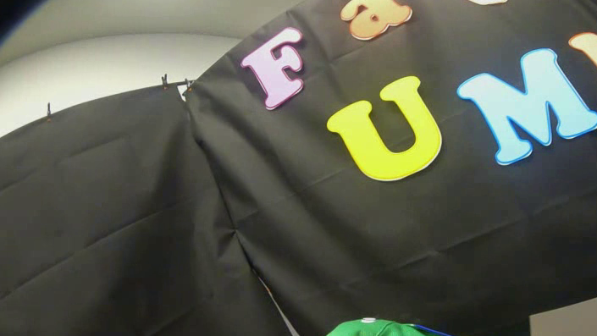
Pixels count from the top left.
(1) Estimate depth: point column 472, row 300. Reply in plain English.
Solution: The depth of point column 472, row 300 is 62.5 centimeters.
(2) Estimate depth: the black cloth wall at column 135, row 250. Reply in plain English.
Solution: The depth of the black cloth wall at column 135, row 250 is 72.5 centimeters.
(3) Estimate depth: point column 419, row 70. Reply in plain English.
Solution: The depth of point column 419, row 70 is 76.0 centimeters.
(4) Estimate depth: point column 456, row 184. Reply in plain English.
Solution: The depth of point column 456, row 184 is 70.5 centimeters.
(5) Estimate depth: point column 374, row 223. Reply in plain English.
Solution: The depth of point column 374, row 223 is 81.4 centimeters.
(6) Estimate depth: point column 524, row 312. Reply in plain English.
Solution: The depth of point column 524, row 312 is 52.3 centimeters.
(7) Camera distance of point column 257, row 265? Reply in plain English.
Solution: Point column 257, row 265 sits 91.0 centimeters from the camera.
